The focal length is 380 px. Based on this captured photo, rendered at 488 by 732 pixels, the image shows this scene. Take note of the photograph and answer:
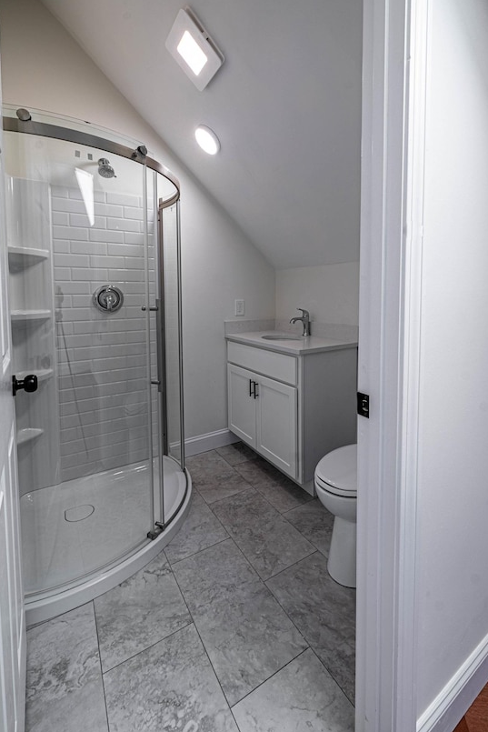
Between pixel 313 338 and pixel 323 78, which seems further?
pixel 313 338

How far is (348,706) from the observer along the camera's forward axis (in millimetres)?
1043

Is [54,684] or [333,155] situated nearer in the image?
[54,684]

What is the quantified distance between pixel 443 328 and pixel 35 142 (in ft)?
5.33

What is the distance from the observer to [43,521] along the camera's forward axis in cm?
152

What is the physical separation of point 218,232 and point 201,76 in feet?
3.36

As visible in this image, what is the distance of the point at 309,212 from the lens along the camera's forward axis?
7.17 ft

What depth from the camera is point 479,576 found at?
1038mm

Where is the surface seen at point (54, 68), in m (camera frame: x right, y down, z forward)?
(-1.04, -1.64, 2.16)

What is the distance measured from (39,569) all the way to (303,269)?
2319 mm

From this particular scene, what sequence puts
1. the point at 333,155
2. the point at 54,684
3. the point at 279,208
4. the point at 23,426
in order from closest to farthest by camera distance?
the point at 54,684 → the point at 23,426 → the point at 333,155 → the point at 279,208

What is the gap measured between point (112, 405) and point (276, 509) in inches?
41.1

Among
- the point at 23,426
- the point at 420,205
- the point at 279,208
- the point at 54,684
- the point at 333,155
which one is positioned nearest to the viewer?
the point at 420,205

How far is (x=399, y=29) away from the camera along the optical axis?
0.69 meters

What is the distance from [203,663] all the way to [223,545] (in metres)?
0.60

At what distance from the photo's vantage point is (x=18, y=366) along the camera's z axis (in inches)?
57.7

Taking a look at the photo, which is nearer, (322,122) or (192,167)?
(322,122)

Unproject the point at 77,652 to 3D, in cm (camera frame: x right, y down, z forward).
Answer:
(-55, 96, 126)

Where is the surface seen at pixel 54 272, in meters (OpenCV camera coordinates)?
(-0.79, -0.39, 1.62)

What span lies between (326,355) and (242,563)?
1.15 metres

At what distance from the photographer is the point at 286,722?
1.01 m

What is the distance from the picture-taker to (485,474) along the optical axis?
1.03 meters

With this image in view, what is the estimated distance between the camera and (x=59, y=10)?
2086 millimetres
